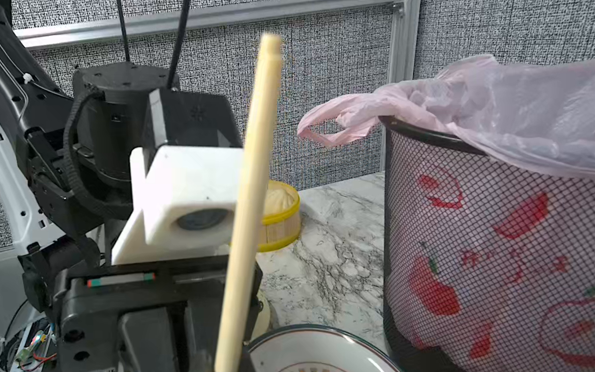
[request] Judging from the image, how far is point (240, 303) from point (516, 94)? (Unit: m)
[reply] 0.380 m
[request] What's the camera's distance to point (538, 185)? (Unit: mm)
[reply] 246 mm
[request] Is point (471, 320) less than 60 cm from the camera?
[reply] yes
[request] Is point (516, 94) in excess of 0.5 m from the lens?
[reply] no
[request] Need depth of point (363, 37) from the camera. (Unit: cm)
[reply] 82.2 cm
